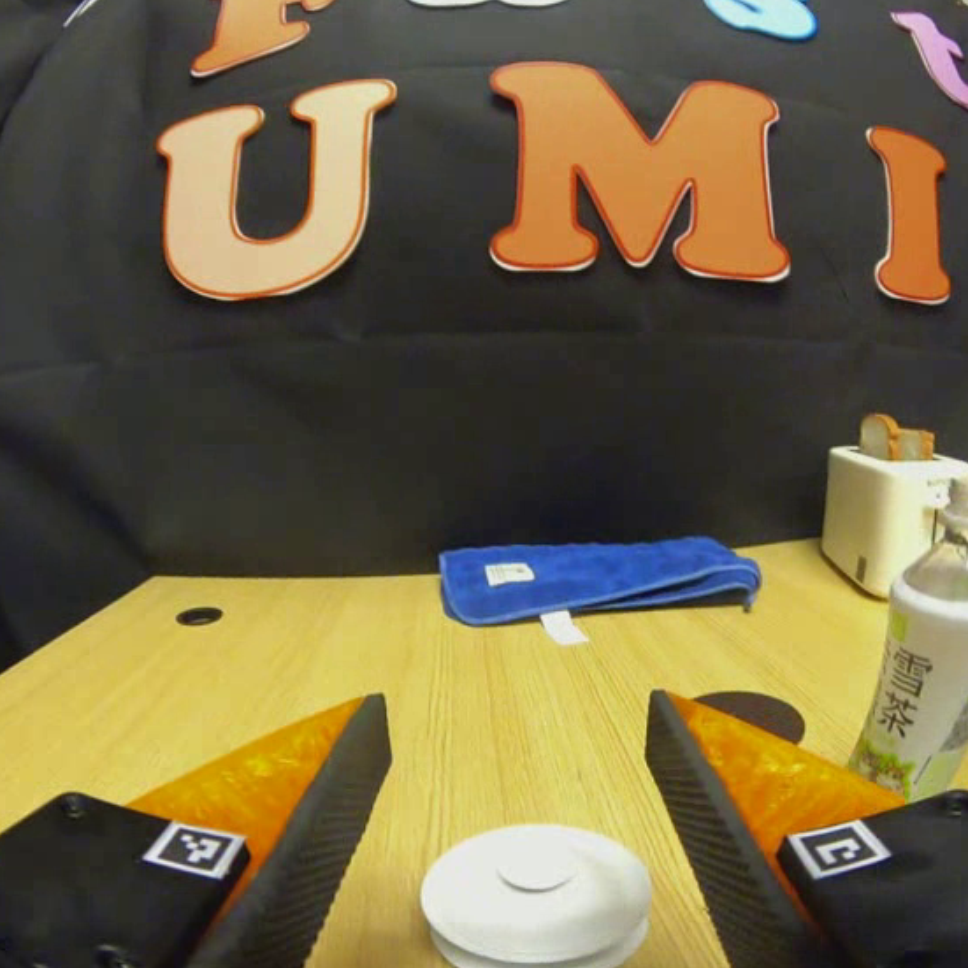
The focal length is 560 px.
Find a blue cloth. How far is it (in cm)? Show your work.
Position in the image: (592, 575)
Endpoints: (443, 588), (757, 569)
Apparent span = √((757 − 443)² + (588 − 569)²) = 315 px
Real span ≈ 33.9 cm
Depth = focal length × real span / apparent span = 560 × 33.9 / 315 = 60.3 cm
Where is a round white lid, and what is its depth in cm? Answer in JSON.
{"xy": [538, 891], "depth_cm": 15.0}
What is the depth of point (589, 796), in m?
0.282
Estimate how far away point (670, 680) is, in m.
0.416
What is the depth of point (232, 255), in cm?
56.4
